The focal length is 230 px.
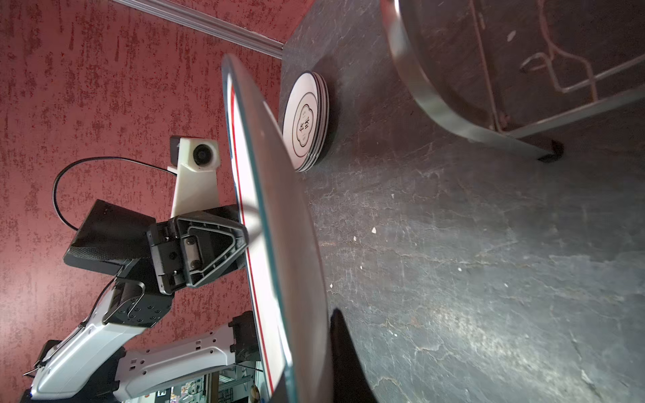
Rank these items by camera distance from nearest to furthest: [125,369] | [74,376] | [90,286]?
[74,376]
[125,369]
[90,286]

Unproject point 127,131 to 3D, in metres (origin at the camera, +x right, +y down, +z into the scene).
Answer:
(-0.531, -0.171, 0.628)

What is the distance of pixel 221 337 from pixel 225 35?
0.792 meters

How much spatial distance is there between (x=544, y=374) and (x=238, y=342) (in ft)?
1.526

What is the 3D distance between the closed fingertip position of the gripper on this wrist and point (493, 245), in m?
0.189

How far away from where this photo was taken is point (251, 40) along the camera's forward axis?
74.3 centimetres

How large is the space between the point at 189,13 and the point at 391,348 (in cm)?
90.5

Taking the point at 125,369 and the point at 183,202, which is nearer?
the point at 183,202

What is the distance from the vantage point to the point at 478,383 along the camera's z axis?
0.207 metres

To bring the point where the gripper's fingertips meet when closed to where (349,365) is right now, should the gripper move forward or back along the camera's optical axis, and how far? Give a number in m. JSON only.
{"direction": "back", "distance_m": 0.030}

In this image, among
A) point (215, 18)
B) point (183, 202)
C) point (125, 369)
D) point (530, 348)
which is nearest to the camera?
point (530, 348)

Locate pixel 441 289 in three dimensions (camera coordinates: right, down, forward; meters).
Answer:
(0.132, 0.092, 0.242)

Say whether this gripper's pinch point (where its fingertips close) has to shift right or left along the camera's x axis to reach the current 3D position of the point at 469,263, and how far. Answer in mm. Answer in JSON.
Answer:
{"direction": "right", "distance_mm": 146}

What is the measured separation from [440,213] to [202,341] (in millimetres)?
494

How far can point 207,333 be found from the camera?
47.5 centimetres

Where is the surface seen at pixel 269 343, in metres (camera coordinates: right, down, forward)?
(-0.041, 0.113, 0.188)

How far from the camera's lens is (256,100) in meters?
0.074

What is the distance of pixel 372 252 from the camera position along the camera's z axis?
0.338m

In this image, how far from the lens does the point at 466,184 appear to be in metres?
0.224

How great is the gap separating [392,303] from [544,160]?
0.707 ft

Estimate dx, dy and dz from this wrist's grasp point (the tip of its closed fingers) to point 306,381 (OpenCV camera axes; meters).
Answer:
(-0.003, -0.010, -0.042)

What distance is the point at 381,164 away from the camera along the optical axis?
0.328 meters

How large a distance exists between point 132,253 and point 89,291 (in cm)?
58.0

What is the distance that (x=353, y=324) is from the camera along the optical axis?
0.370m

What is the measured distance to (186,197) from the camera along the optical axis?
0.237 metres

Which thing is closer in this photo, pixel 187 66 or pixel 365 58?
pixel 365 58

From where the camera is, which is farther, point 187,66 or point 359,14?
point 187,66
